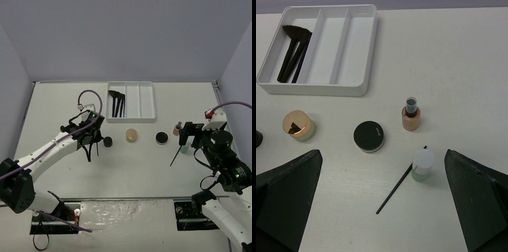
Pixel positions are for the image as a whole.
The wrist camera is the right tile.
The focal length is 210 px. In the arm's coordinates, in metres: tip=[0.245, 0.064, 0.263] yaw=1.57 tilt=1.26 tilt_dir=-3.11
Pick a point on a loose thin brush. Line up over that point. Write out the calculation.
Loose thin brush: pixel (399, 182)
Where the gripper would land: (397, 191)
Gap right in the image ≈ 0.004 m
Gap up in the image ≈ 0.017 m
Image right, in the arm's axes = (cos(yaw), sin(yaw)) = (cos(1.57), sin(1.57)) = (0.001, 1.000)
Image up, in the arm's axes = (-sin(yaw), cos(yaw)) = (-1.000, 0.001)
Move = gap right · image right + gap up · image up = 0.004 · (0.001, 1.000) + 0.017 · (-1.000, 0.001) = (-0.017, 0.004) m
Goal = tip + move = (0.245, 0.064) + (-0.017, 0.004) = (0.228, 0.068) m
Length of the move = √((-0.017)² + 0.004²) = 0.017 m
Already lined up (within 0.02 m)? 0.017 < 0.02, so yes
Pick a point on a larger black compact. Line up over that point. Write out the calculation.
Larger black compact: pixel (368, 136)
Where the gripper would land: (397, 191)
Gap right in the image ≈ -0.056 m
Gap up in the image ≈ 0.106 m
Image right, in the arm's axes = (cos(yaw), sin(yaw)) = (cos(1.57), sin(1.57)) = (0.001, 1.000)
Image up, in the arm's axes = (-sin(yaw), cos(yaw)) = (-1.000, 0.001)
Move = gap right · image right + gap up · image up = -0.056 · (0.001, 1.000) + 0.106 · (-1.000, 0.001) = (-0.106, -0.056) m
Goal = tip + move = (0.245, 0.064) + (-0.106, -0.056) = (0.139, 0.008) m
Length of the move = √((-0.106)² + (-0.056)²) = 0.120 m
Already lined up (within 0.02 m)? 0.120 ≥ 0.02, so no
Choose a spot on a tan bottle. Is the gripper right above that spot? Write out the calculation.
Tan bottle: pixel (411, 115)
Where the gripper would land: (397, 191)
Gap right in the image ≈ 0.032 m
Gap up in the image ≈ 0.131 m
Image right, in the arm's axes = (cos(yaw), sin(yaw)) = (cos(1.57), sin(1.57)) = (0.001, 1.000)
Image up, in the arm's axes = (-sin(yaw), cos(yaw)) = (-1.000, 0.001)
Move = gap right · image right + gap up · image up = 0.032 · (0.001, 1.000) + 0.131 · (-1.000, 0.001) = (-0.131, 0.032) m
Goal = tip + move = (0.245, 0.064) + (-0.131, 0.032) = (0.114, 0.096) m
Length of the move = √((-0.131)² + 0.032²) = 0.135 m
Lined up (within 0.02 m)? 0.135 ≥ 0.02, so no
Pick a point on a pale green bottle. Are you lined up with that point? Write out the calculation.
Pale green bottle: pixel (422, 165)
Where the gripper would land: (397, 191)
Gap right in the image ≈ 0.041 m
Gap up in the image ≈ 0.025 m
Image right, in the arm's axes = (cos(yaw), sin(yaw)) = (cos(1.57), sin(1.57)) = (0.001, 1.000)
Image up, in the arm's axes = (-sin(yaw), cos(yaw)) = (-1.000, 0.001)
Move = gap right · image right + gap up · image up = 0.041 · (0.001, 1.000) + 0.025 · (-1.000, 0.001) = (-0.025, 0.041) m
Goal = tip + move = (0.245, 0.064) + (-0.025, 0.041) = (0.220, 0.105) m
Length of the move = √((-0.025)² + 0.041²) = 0.048 m
Lined up (within 0.02 m)? 0.048 ≥ 0.02, so no
